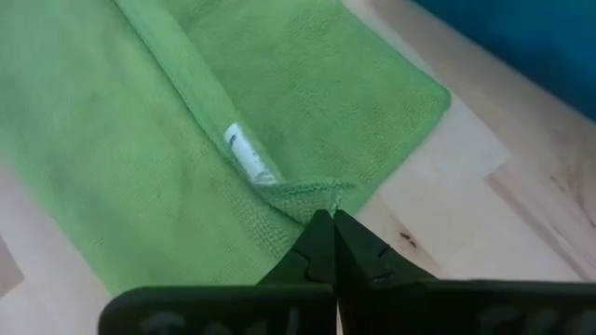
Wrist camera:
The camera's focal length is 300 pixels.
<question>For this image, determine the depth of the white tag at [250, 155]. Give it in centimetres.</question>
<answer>About 16.5 centimetres</answer>
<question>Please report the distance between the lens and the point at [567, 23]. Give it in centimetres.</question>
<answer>About 12.8 centimetres</answer>
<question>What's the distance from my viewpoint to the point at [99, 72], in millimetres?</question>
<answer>About 188 millimetres</answer>
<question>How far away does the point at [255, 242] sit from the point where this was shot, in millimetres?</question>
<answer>About 167 millimetres</answer>
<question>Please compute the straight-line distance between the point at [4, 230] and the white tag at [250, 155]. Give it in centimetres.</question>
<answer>About 16.1 centimetres</answer>
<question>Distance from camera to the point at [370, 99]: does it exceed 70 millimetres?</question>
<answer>Yep</answer>
